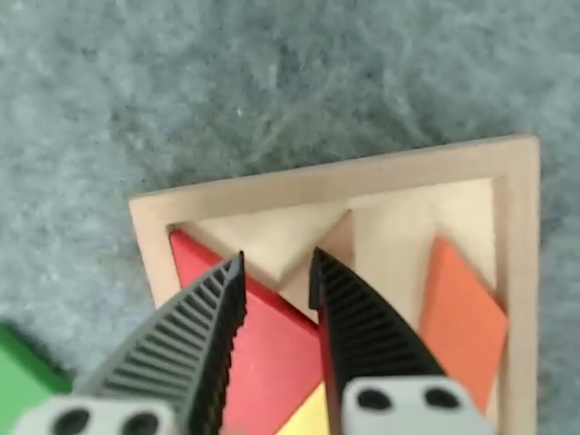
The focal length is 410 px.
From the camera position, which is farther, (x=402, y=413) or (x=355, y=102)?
(x=355, y=102)

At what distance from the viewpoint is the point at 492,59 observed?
122 mm

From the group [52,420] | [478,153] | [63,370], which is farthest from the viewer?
[63,370]

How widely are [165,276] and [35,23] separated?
0.086 meters

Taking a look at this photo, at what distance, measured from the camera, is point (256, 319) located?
0.135 meters

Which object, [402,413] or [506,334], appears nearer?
[402,413]

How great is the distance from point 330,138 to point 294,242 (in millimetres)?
36

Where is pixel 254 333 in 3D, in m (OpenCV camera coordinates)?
(-0.011, 0.039, 0.136)

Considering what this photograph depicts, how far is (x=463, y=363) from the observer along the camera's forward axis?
136 millimetres

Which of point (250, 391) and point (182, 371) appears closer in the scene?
point (182, 371)

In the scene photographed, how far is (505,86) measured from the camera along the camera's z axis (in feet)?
0.408

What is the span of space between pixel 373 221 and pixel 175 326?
71 millimetres

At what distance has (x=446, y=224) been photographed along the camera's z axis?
13.3 cm

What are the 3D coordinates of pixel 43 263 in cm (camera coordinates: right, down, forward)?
(-8.4, 1.6, 14.2)

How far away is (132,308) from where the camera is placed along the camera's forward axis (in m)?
0.145

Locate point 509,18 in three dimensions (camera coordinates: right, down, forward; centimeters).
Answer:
(6.4, -5.8, 11.9)

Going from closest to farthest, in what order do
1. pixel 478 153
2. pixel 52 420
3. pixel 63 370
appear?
pixel 52 420, pixel 478 153, pixel 63 370

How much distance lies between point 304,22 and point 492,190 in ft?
0.255

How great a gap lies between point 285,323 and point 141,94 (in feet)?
0.280

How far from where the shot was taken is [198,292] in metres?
0.107

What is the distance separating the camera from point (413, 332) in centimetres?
9.3

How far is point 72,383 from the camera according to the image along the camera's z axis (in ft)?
0.506

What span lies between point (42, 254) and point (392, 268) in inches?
4.70
